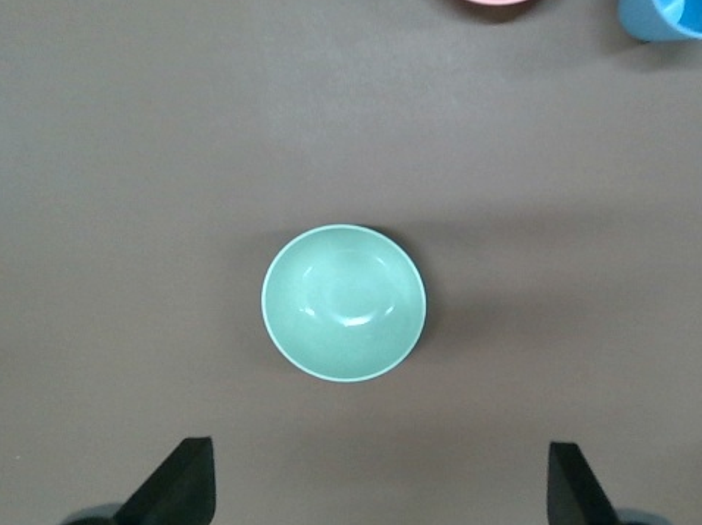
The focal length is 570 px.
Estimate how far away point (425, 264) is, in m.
0.52
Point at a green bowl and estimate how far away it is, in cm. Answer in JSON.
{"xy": [342, 299], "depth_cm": 51.4}
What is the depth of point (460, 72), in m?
0.48
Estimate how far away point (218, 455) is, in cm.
55.4
